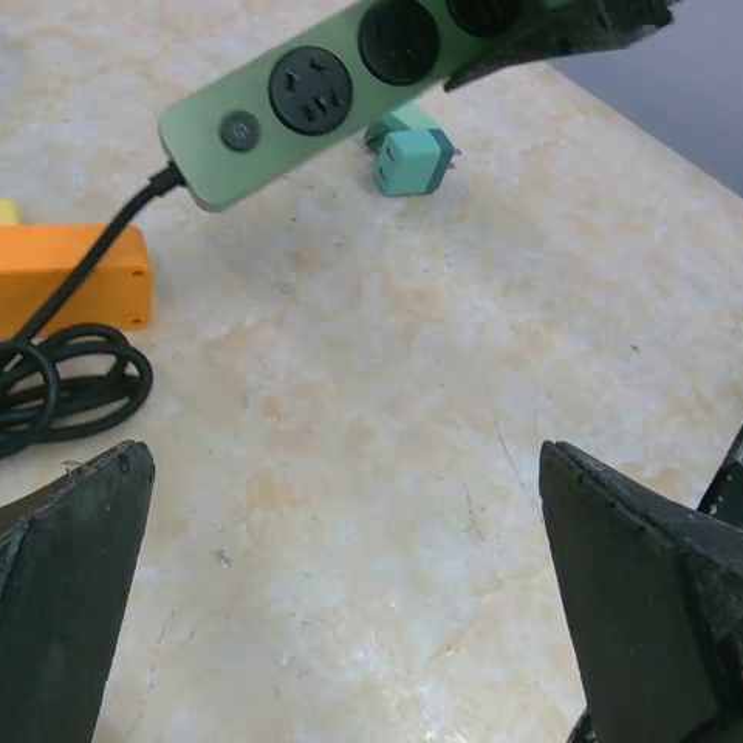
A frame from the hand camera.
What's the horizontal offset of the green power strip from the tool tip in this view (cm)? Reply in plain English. That's 1.6 cm to the left.
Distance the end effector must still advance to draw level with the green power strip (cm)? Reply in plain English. The green power strip is 18.7 cm ahead.
